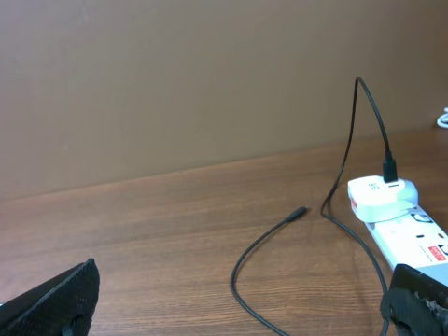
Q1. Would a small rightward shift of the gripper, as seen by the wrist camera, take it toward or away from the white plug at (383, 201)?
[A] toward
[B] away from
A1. [A] toward

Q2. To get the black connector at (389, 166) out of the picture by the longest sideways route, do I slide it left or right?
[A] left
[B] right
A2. [A] left

